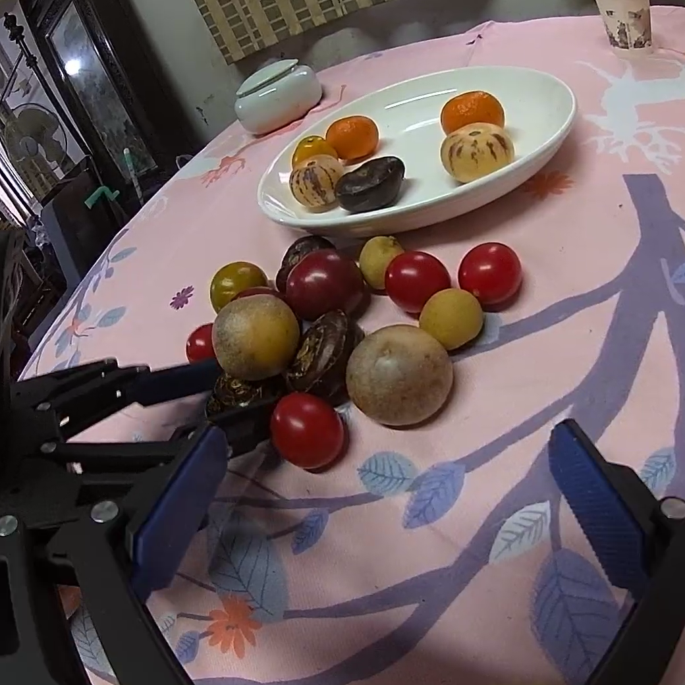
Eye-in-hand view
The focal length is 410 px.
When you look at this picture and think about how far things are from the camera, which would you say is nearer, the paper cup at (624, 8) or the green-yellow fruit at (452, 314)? The green-yellow fruit
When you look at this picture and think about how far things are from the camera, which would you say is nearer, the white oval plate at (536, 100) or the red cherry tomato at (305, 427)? The red cherry tomato
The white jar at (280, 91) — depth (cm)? About 50.5 centimetres
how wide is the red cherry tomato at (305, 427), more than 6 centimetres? Nope
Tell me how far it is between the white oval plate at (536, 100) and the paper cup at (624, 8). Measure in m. About 0.205 metres
